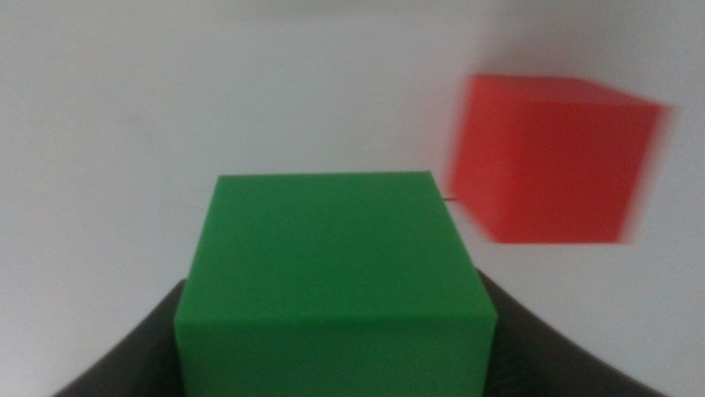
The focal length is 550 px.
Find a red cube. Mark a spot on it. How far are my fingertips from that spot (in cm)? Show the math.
Where the fingertips would meet: pixel (334, 322), depth ≈ 11.9 cm
Red cube: pixel (553, 158), depth ≈ 17.1 cm
Ahead = object depth − fingertip depth = 17.1 − 11.9 = 5.2 cm
Right of the fingertips ≈ 6.9 cm
Down from the fingertips ≈ -3.7 cm
Straight-line distance = √(ahead² + right² + down²) = √(5.2² + 6.9² + (-3.7)²) = 9.4 cm
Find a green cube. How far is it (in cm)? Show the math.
Pixel: (335, 277)
Edges: (186, 284), (482, 284)
Size in the image = 482 − 186 = 296 px
Actual size ≈ 5.5 cm
Distance from the camera = focal length × actual size / size in the image = 550 × 5.5 / 296 = 10.2 cm
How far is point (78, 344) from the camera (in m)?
0.230
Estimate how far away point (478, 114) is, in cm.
20.2
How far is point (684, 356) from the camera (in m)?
0.275
